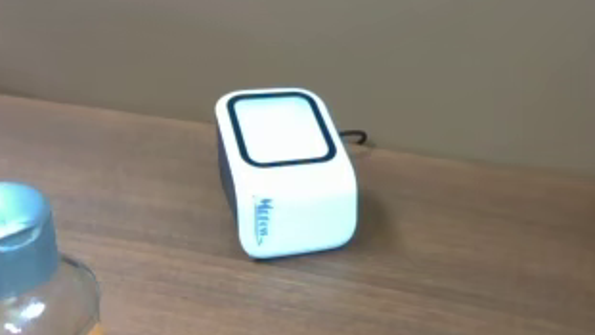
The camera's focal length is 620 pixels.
Which has the larger distance to the camera, the spot at column 257, row 194 or the spot at column 85, row 328?
The spot at column 257, row 194 is the more distant one.

Which has the larger distance to the camera, the spot at column 590, row 217 or the spot at column 458, row 307?
The spot at column 590, row 217 is the more distant one.

Which has the larger distance to the camera, the spot at column 48, row 131 or the spot at column 594, row 58?
The spot at column 48, row 131 is the more distant one.

I'd like to know the distance between the spot at column 146, row 90 and the spot at column 458, row 307. Use centimetres. No need to be exact.
About 43 cm.

How far off is the spot at column 146, row 90 from whoever took this picture, in centimetres? No need to be exact.
Roughly 70 cm from the viewpoint.

Tell me how far it is between the spot at column 594, row 58 and the spot at column 85, row 328. Use centimetres. No need to be exact.
Best guess: 50 cm.

